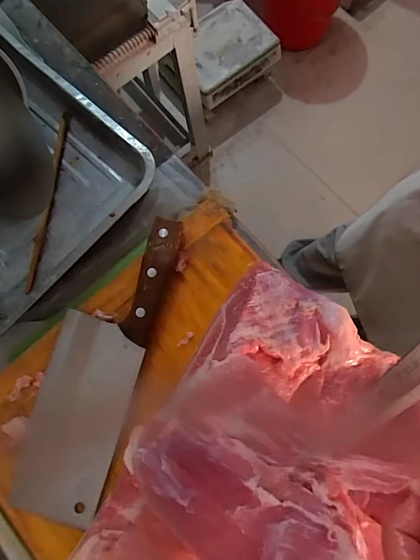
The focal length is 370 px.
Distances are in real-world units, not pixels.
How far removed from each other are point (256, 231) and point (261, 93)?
543 millimetres

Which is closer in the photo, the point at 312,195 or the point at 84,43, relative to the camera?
the point at 84,43

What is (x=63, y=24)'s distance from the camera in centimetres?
73.0

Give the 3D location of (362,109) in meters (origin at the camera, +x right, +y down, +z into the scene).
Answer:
(0.678, -0.757, 1.665)

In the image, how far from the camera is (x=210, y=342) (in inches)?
12.66

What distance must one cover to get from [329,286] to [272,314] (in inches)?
26.77

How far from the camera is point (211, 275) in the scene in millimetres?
393

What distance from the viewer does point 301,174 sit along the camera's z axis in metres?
1.436

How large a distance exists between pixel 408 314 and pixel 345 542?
48.0cm

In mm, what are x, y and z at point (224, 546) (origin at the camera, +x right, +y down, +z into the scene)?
(9, 168, 235)

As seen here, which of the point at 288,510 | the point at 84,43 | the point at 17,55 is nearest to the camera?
the point at 288,510

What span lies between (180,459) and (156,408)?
0.452 ft

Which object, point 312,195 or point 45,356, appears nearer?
point 45,356

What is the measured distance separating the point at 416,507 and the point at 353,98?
1.773 metres

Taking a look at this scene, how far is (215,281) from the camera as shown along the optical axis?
39.2cm

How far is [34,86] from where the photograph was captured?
48.9 cm

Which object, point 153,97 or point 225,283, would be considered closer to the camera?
point 225,283

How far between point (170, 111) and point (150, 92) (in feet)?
0.457

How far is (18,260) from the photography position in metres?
0.446

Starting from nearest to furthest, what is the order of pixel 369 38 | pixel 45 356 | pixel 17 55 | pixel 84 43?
1. pixel 45 356
2. pixel 17 55
3. pixel 84 43
4. pixel 369 38

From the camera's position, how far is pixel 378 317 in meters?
0.719

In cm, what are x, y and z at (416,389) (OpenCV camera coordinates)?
(13.0, 6.9, 23.6)

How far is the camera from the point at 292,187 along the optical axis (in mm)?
1430
